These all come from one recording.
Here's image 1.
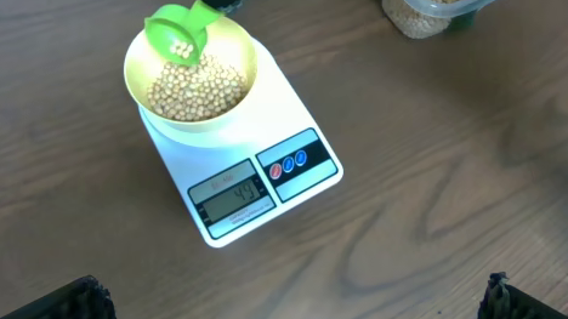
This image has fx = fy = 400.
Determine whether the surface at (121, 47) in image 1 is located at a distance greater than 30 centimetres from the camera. yes
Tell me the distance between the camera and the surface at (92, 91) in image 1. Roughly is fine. ~43 centimetres
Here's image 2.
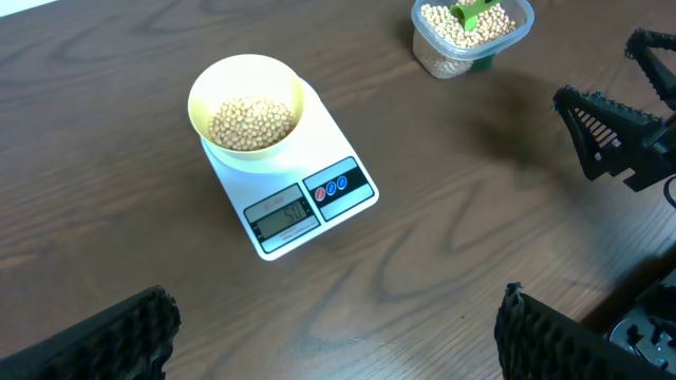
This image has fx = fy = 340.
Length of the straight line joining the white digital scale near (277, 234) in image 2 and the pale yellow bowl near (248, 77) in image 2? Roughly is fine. ~18 centimetres
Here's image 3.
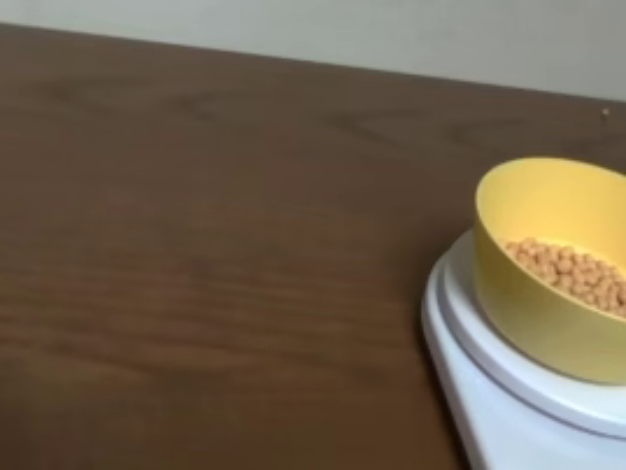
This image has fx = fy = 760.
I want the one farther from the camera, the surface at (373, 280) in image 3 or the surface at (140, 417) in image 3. the surface at (373, 280) in image 3
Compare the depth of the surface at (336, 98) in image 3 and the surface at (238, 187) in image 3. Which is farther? the surface at (336, 98) in image 3
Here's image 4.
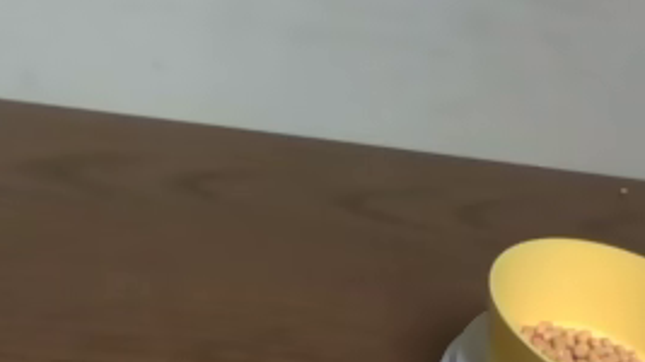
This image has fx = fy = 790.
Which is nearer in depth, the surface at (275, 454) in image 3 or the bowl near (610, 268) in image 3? the surface at (275, 454) in image 3
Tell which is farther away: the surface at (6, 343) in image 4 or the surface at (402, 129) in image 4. the surface at (402, 129) in image 4
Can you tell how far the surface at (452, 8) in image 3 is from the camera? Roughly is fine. ~61 centimetres
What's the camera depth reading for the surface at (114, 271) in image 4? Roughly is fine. ~41 centimetres
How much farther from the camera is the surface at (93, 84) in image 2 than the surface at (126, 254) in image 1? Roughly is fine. 7 centimetres
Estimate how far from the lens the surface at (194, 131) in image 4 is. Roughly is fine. ~59 centimetres
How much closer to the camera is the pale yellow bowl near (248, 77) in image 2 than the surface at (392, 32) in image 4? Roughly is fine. 22 centimetres
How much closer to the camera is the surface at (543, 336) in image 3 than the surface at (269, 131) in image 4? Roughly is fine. 32 centimetres
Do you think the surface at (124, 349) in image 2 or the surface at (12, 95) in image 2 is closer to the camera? the surface at (124, 349) in image 2
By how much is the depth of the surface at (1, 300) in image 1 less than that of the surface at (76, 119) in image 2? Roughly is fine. 7 centimetres
